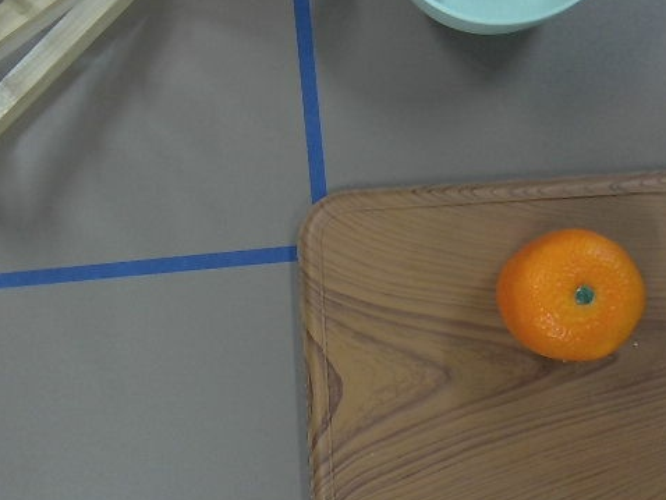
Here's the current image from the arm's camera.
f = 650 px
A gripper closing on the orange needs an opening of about 7 cm.
